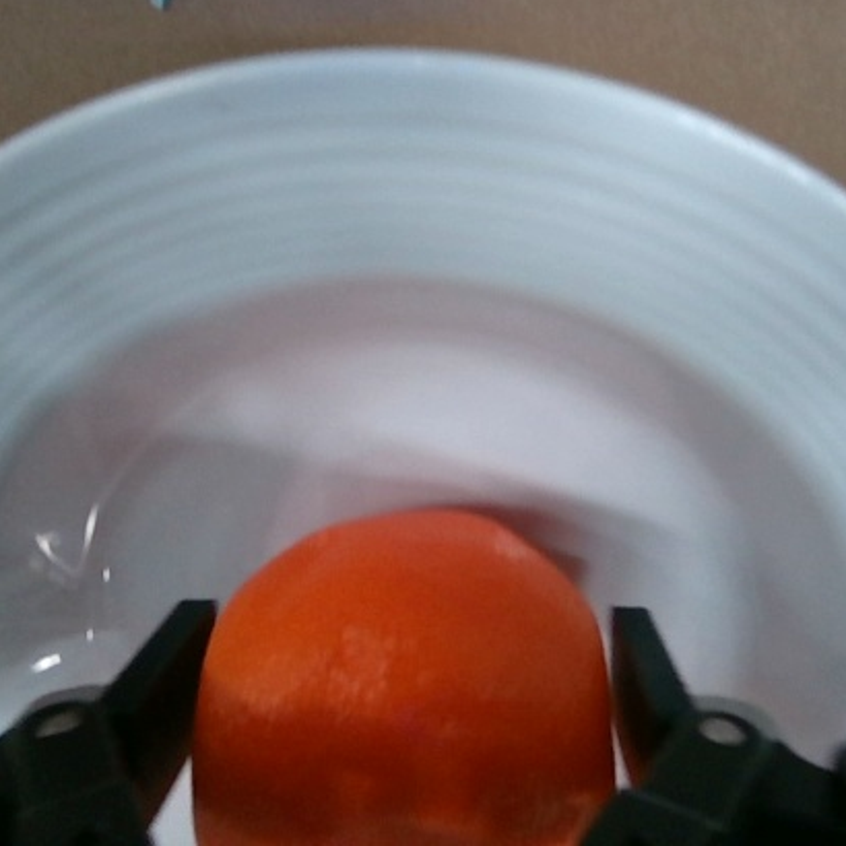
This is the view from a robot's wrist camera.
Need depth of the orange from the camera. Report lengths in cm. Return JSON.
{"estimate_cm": 11.0}
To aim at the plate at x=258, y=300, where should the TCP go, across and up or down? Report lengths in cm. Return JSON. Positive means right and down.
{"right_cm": -2.3, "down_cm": -7.5}
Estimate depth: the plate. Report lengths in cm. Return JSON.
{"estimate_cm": 13.1}
